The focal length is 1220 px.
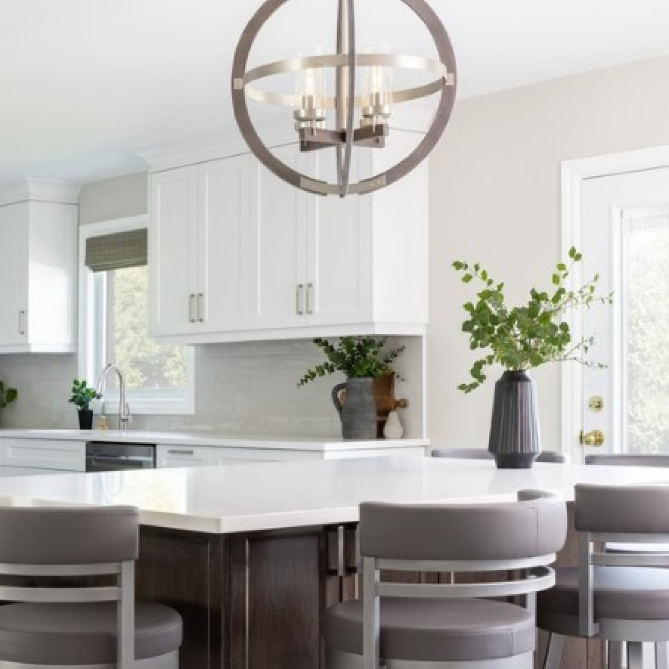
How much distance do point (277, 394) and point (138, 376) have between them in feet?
4.17

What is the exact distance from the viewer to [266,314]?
5.87m

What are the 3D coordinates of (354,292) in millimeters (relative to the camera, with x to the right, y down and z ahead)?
(88, -185, 5476)

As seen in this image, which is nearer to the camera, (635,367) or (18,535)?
(18,535)

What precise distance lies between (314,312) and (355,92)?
2576 mm

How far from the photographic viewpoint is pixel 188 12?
4.24 metres

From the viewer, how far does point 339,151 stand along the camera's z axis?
3.04m

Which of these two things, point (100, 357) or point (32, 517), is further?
point (100, 357)

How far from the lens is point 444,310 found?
220 inches

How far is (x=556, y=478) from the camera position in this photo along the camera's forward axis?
3227 mm

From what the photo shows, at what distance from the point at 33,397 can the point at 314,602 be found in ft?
18.9

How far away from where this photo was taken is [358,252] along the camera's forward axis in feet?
18.0

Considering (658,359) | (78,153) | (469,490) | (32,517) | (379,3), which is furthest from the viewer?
(78,153)

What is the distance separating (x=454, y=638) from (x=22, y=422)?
6347 millimetres

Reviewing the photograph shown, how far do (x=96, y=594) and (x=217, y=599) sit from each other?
35 cm

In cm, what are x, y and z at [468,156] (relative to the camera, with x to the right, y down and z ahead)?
(60, -80, 553)

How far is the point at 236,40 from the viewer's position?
4576 millimetres

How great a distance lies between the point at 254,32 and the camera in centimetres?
291

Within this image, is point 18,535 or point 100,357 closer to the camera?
point 18,535

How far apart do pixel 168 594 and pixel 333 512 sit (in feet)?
1.44

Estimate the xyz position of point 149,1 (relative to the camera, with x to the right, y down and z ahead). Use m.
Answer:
(-0.62, -1.11, 4.12)

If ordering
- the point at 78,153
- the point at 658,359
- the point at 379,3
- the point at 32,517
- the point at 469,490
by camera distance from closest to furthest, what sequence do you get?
the point at 32,517, the point at 469,490, the point at 379,3, the point at 658,359, the point at 78,153

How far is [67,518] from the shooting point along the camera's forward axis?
2.21m
